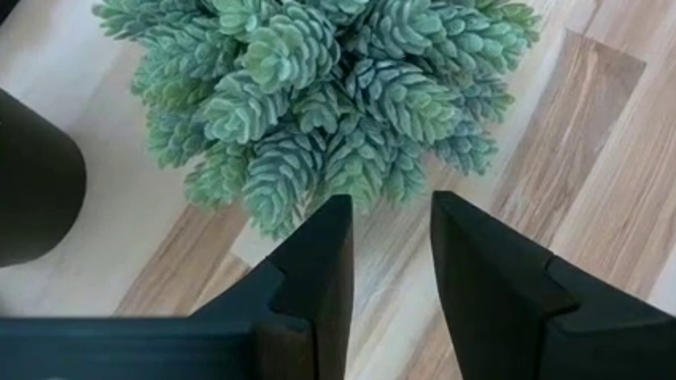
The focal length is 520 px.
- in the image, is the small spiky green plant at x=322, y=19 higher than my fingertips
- yes
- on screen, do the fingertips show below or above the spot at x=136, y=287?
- above
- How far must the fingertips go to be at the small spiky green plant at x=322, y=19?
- 2.4 in
